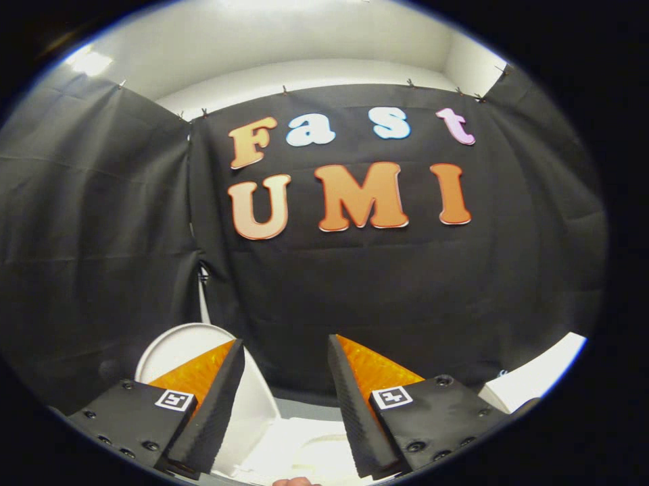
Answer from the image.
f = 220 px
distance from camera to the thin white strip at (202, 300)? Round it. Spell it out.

forty-four inches

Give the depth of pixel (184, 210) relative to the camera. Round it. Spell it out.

forty-two inches

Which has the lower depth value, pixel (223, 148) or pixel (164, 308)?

pixel (164, 308)

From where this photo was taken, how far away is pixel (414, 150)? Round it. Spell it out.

thirty-six inches

